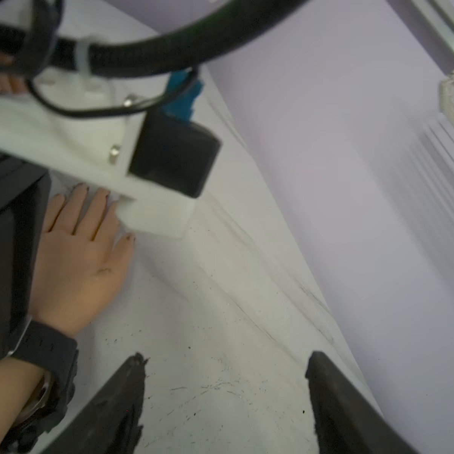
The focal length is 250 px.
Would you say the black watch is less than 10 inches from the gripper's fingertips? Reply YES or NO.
YES
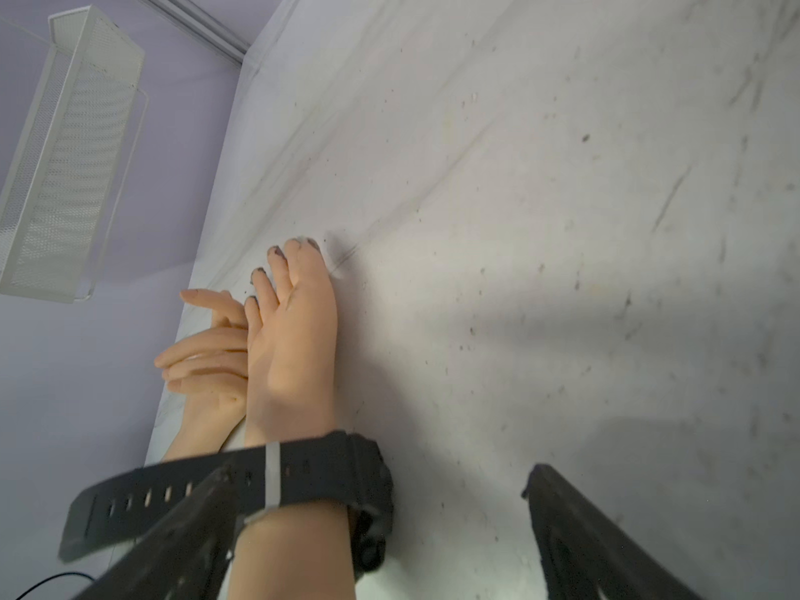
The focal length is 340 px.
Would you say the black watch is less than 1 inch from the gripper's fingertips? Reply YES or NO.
NO
